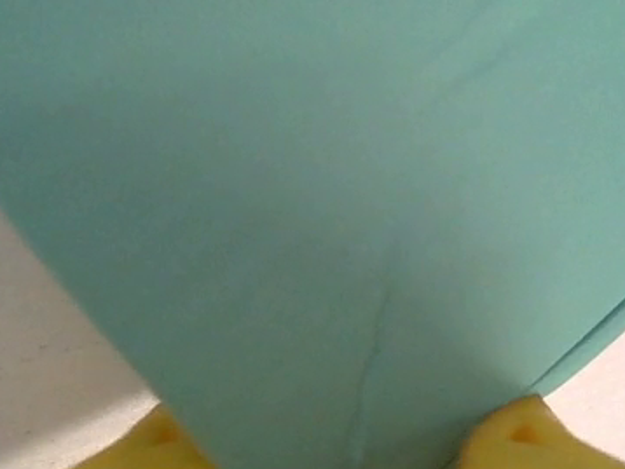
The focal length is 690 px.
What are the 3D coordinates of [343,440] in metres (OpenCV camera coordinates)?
(0.004, 0.025, 0.085)

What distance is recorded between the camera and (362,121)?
7.2 cm

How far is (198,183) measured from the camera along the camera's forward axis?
68 mm

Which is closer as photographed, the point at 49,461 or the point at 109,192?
the point at 109,192

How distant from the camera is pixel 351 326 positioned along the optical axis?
0.080 m

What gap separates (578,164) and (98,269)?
0.060m

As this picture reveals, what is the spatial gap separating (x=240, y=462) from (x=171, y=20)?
0.047 m

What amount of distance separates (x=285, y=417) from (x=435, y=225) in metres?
0.028

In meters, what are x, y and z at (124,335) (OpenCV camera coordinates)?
(-0.018, 0.010, 0.069)

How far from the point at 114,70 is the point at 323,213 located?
2.6 centimetres

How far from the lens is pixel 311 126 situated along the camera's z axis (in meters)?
0.070

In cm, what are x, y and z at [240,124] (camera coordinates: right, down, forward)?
(-0.7, -1.1, 6.7)

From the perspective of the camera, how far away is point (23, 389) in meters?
0.096

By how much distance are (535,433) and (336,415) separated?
0.025 meters

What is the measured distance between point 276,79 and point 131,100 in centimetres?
1.4

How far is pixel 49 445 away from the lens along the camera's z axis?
101mm

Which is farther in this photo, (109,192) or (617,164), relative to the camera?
(617,164)

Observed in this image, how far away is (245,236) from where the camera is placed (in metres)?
0.071

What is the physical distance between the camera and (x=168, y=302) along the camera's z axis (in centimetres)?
7.0

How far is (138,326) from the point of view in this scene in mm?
70
